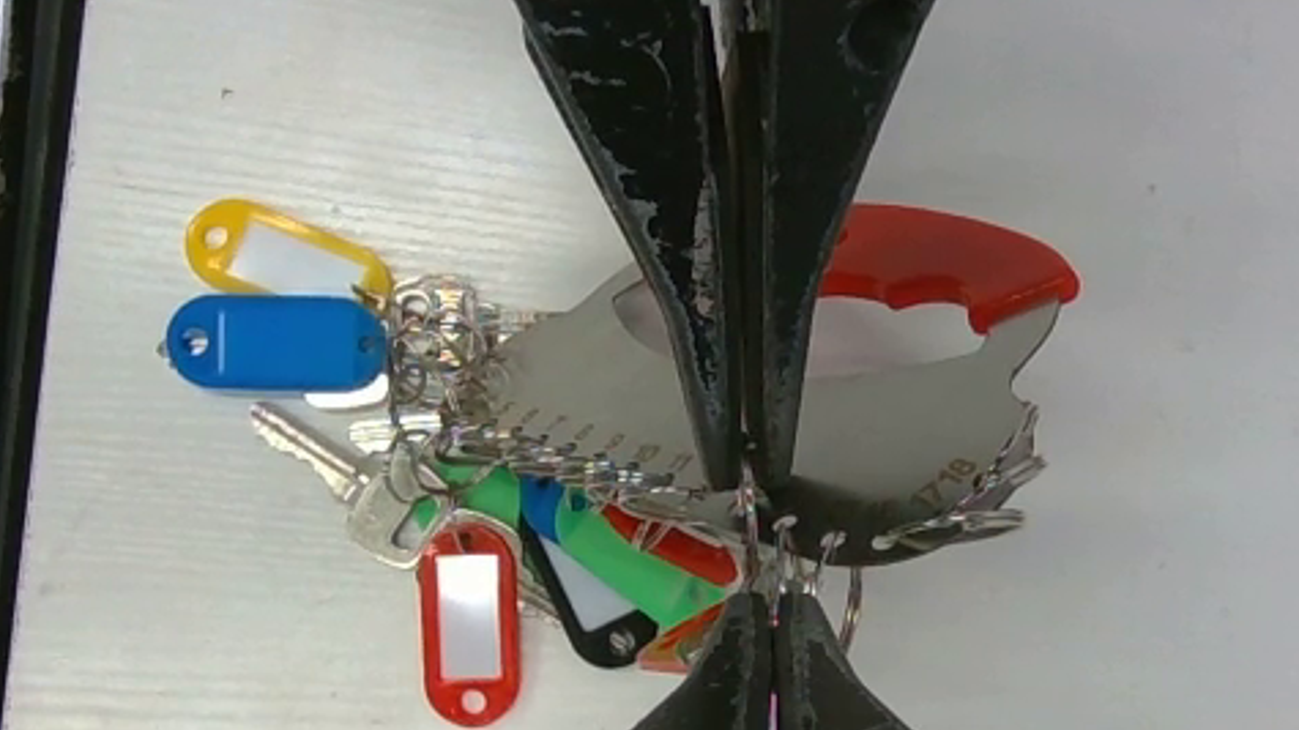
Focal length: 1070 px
### Is the red handle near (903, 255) found to the left or right of the red tag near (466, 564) in this wrist-cam image?
right

### Is the red tag skinnier than 0.4 inches? (yes/no)
No

### To get to the red tag, does the red handle need to travel up or down in the frame?
down

